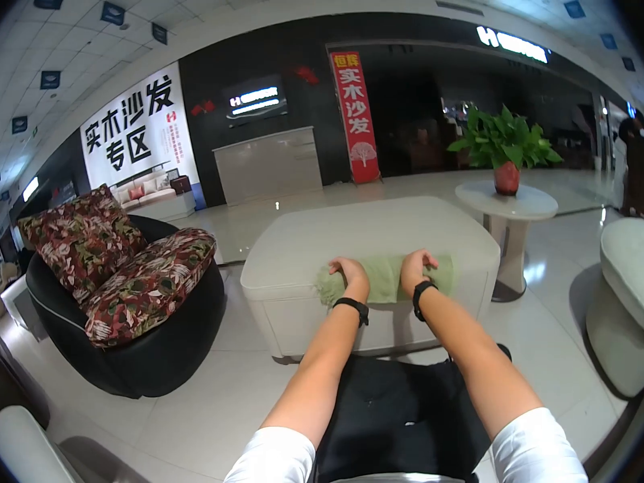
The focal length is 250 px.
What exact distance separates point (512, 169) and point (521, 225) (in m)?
0.269

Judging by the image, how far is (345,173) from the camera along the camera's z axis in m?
3.640

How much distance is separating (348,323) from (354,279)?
13.3 cm

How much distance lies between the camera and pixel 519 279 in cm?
92.2

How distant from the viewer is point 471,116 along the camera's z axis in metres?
0.945

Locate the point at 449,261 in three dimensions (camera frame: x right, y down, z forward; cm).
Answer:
(34.9, 5.4, 60.8)

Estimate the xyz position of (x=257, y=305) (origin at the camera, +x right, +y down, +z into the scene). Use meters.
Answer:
(-0.189, 0.188, 0.695)

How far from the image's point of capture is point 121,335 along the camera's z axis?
0.573m

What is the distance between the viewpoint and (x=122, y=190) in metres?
4.682

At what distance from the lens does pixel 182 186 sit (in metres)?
4.162

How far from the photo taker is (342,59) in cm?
313.6

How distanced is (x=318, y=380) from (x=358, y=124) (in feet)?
12.416

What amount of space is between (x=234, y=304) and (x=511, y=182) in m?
1.547

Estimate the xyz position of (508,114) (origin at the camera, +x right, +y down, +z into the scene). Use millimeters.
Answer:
(840, -561, 752)

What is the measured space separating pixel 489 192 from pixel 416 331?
75.5 centimetres

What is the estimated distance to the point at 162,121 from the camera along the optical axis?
375.5 centimetres

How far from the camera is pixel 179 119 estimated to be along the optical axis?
3854 mm
